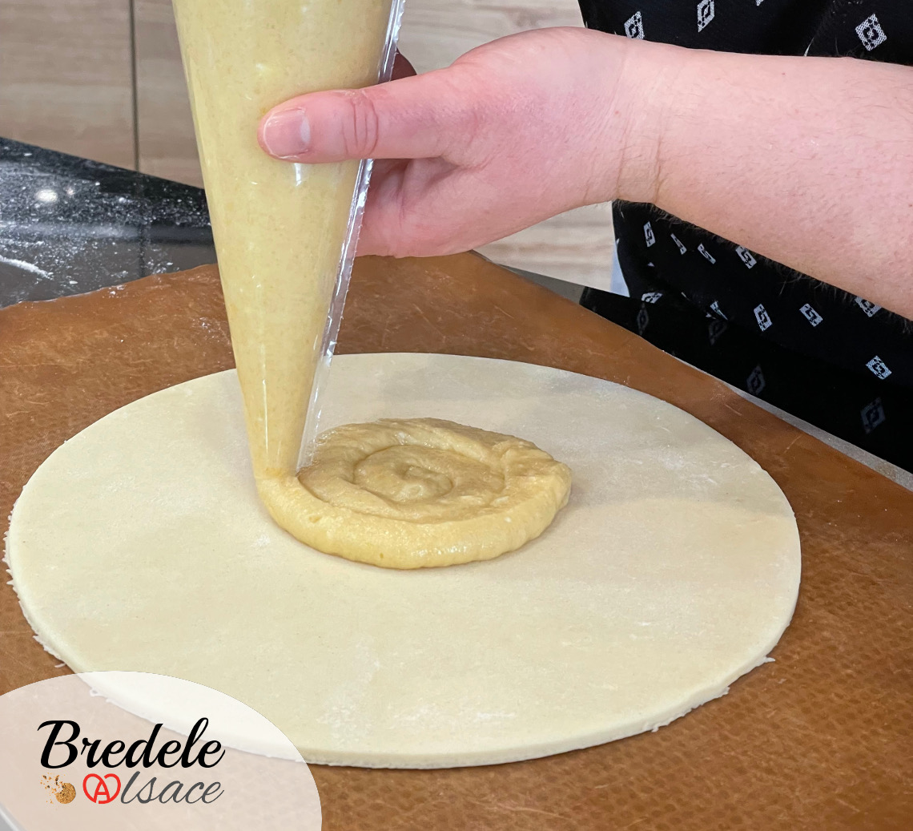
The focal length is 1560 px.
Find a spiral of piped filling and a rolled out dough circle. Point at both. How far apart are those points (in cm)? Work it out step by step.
Spiral of piped filling: pixel (420, 492), depth ≈ 53.9 cm
Rolled out dough circle: pixel (429, 634), depth ≈ 48.1 cm
Gap in the image plane ≈ 4.1 cm
Depth gap = 53.9 - 48.1 = 5.8 cm
Total distance = √(gap in the image plane² + depth gap²) = √(4.1² + 5.8²) = 7.1 cm
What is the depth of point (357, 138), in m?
0.46
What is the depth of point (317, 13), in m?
0.45
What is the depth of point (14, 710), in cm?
44.8
